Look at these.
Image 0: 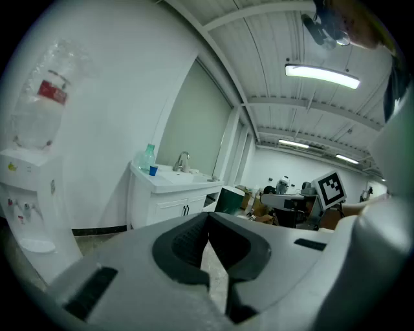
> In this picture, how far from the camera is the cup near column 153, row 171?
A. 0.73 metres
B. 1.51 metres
A
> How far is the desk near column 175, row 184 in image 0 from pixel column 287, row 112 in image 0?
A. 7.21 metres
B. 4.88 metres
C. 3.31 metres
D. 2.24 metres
C
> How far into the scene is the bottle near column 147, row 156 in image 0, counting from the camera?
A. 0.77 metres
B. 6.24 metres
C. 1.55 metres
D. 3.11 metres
A
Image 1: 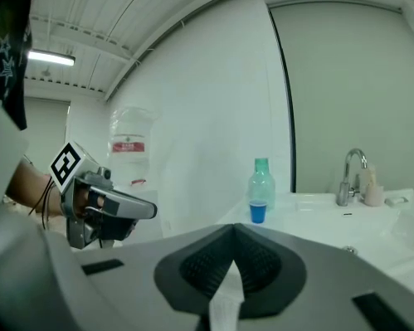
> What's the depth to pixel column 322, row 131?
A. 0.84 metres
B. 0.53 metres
B
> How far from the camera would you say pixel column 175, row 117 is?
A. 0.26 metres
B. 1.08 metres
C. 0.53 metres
B
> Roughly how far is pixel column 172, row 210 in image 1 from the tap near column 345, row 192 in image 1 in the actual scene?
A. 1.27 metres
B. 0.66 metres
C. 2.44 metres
A
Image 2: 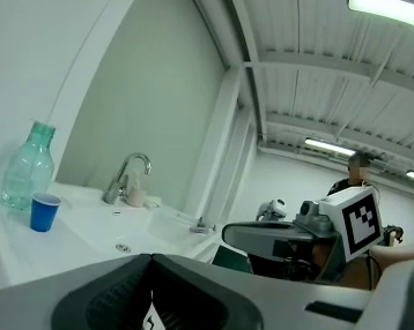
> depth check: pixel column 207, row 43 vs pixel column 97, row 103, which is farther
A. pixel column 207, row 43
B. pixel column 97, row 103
A
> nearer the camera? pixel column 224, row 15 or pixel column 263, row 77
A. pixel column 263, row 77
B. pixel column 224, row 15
B
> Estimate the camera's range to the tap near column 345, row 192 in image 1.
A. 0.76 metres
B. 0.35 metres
B
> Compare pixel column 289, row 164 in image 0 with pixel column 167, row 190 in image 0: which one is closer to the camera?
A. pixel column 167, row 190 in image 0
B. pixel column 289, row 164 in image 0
A
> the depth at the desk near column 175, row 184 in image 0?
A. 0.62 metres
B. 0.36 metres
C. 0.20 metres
A
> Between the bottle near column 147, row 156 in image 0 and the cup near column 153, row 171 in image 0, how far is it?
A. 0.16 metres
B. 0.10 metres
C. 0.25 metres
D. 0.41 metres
A
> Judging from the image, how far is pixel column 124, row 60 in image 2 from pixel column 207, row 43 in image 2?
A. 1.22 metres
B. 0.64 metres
A
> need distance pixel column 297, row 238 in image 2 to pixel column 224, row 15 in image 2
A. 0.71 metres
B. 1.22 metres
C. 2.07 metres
C
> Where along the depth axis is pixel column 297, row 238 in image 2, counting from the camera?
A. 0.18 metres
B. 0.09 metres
A
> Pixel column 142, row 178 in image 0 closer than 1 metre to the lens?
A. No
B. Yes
B
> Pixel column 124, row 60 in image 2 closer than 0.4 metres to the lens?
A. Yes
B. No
B
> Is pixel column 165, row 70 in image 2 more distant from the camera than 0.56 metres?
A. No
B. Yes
B
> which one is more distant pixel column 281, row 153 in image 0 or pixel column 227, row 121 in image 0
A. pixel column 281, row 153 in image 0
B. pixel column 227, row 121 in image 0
A
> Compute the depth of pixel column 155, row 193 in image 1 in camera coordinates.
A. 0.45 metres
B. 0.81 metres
B
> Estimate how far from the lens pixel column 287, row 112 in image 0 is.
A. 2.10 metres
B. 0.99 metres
A
